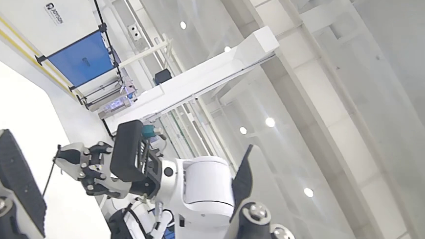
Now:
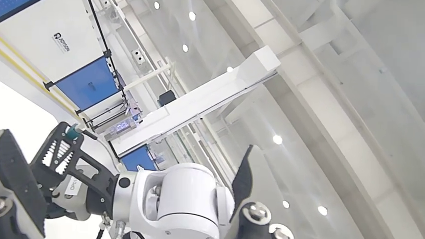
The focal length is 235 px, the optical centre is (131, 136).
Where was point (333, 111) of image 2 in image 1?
[327, 96]
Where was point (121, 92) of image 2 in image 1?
[116, 69]
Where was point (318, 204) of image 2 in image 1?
[305, 186]
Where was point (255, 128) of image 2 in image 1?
[248, 110]
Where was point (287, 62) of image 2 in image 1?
[286, 44]
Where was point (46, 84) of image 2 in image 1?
[38, 58]
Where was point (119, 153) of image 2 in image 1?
[113, 131]
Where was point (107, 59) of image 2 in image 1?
[103, 34]
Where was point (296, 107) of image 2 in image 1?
[291, 90]
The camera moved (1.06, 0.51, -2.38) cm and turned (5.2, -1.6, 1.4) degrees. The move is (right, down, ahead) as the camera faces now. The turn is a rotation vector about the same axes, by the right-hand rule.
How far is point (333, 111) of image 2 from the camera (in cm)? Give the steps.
In image 1: (327, 96)
Lens distortion: too large to triangulate
Estimated depth ~ 370.0 cm
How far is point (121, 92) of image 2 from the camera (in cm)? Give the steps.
In image 1: (116, 69)
Lens distortion: small
With the camera's turn undone = (116, 69) rotated by (-5.2, 1.6, -1.4) degrees = (121, 92)
Shift in x = 121 - 121 = 0 px, too small to triangulate
Estimated depth ~ 496.0 cm
